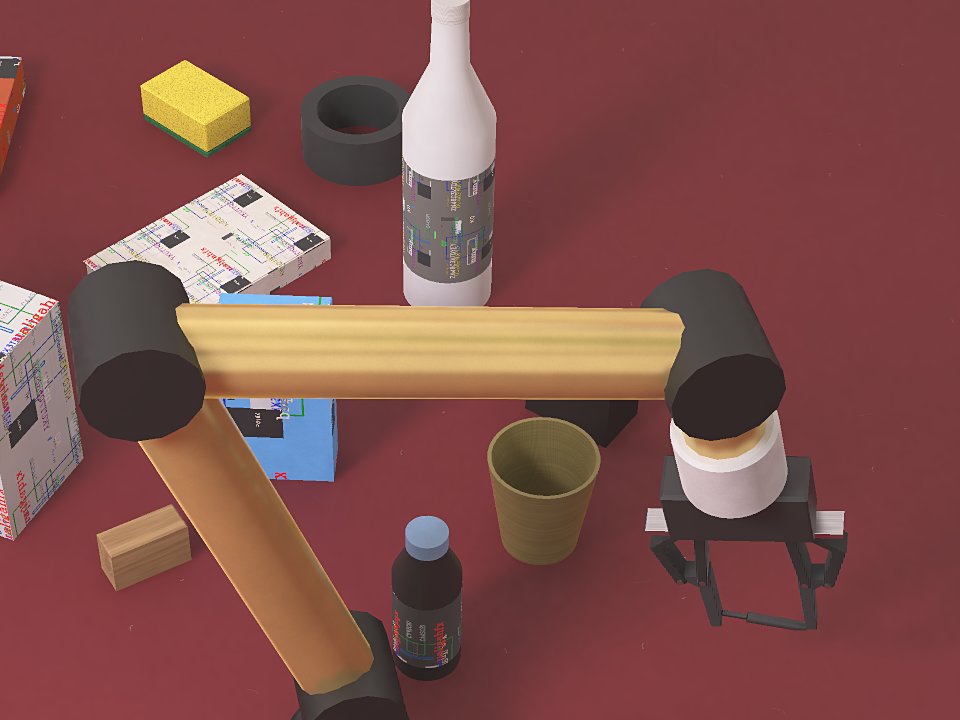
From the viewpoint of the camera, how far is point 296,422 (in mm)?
1613

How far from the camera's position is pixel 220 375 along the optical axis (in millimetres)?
1142

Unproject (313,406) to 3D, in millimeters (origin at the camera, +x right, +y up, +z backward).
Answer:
(-126, -35, -1600)

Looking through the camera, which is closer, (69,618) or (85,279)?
(85,279)

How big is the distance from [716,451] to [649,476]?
41.9 cm

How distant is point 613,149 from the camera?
197.3cm

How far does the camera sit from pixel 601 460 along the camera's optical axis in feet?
5.513

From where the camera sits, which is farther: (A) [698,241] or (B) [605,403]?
(A) [698,241]

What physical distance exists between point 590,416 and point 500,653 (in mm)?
232

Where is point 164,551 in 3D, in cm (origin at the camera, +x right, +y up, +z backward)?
(-23.5, -14.3, -157.2)

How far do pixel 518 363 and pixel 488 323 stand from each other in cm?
2.8

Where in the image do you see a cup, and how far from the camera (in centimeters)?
[542, 471], 161.6 centimeters

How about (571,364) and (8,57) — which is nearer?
(571,364)

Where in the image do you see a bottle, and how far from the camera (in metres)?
[426, 602], 1.457 metres

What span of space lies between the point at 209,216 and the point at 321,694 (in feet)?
2.018

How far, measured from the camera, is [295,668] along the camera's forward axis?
134.5 centimetres

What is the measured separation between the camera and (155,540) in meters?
1.559

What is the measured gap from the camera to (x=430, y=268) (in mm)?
1763

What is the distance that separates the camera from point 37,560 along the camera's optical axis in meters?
1.593
